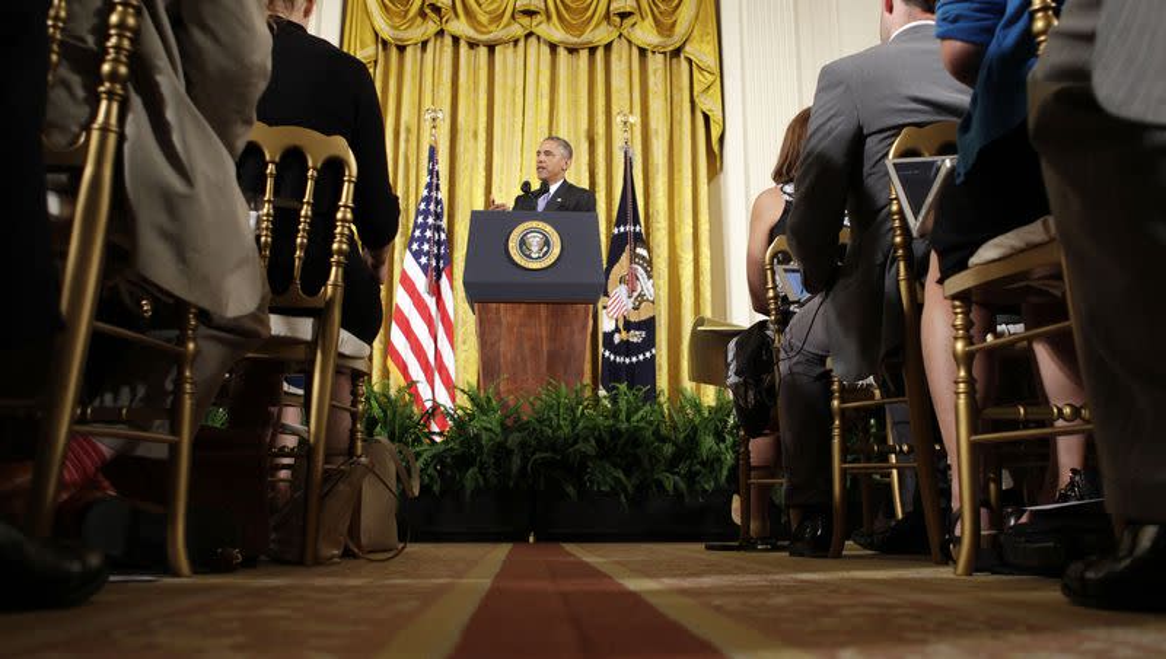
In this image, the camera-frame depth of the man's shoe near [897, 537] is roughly 397cm.
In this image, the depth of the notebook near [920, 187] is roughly 340cm.
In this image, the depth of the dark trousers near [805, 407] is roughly 405cm.
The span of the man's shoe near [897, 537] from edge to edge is 10cm.
